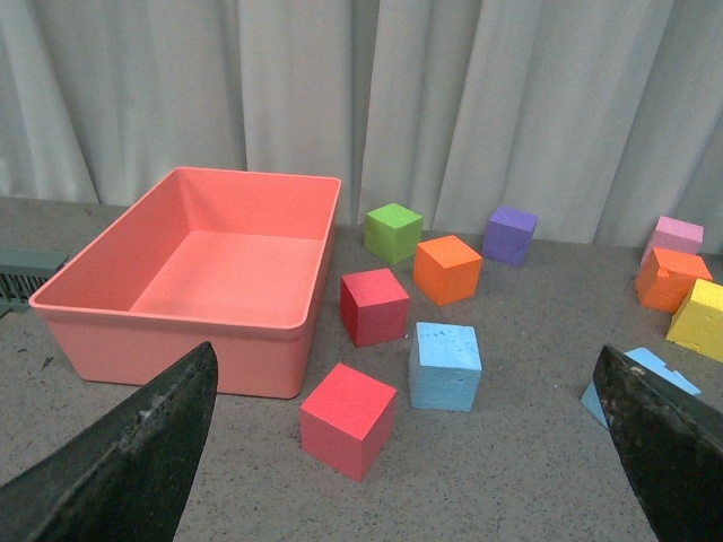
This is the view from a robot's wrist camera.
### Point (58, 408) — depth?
around 16.1 in

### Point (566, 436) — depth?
around 16.5 in

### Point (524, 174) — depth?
around 27.1 in

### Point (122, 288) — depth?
around 19.7 in

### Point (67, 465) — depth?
around 2.5 in

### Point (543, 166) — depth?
around 26.5 in

